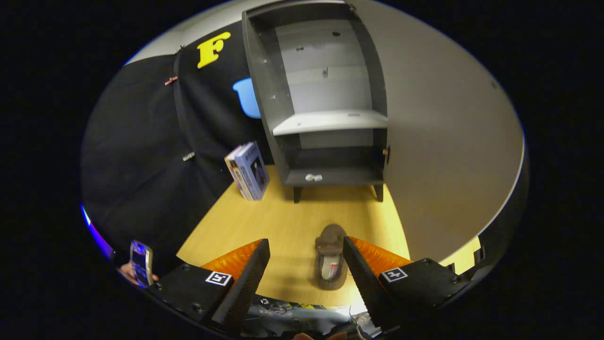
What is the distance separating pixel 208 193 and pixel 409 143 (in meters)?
1.033

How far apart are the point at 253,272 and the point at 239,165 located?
524mm

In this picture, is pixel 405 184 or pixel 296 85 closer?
pixel 405 184

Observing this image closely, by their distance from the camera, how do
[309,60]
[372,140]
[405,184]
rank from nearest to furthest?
[405,184] < [309,60] < [372,140]

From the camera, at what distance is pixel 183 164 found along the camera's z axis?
683 mm

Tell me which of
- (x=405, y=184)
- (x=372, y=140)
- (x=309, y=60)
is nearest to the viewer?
(x=405, y=184)

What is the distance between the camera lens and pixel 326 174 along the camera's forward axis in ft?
1.774

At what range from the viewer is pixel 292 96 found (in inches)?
22.62

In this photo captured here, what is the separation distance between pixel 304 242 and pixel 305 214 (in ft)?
0.433

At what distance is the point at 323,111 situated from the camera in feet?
1.968

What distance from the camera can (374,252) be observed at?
0.097 meters

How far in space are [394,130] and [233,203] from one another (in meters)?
0.741

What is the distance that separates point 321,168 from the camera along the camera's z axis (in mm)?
581

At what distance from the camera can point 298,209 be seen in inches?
22.50

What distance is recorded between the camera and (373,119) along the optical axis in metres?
0.394

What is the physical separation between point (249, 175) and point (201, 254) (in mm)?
422

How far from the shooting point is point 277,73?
43.2 centimetres

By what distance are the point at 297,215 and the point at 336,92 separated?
1.904ft

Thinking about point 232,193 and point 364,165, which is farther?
point 232,193

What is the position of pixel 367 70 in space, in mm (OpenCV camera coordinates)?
(252, -488, 440)

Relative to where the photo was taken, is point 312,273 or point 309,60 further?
point 309,60

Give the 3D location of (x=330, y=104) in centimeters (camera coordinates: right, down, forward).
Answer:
(10.7, -34.6, 57.8)

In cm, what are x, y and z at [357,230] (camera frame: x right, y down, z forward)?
(16.2, 19.1, 43.3)
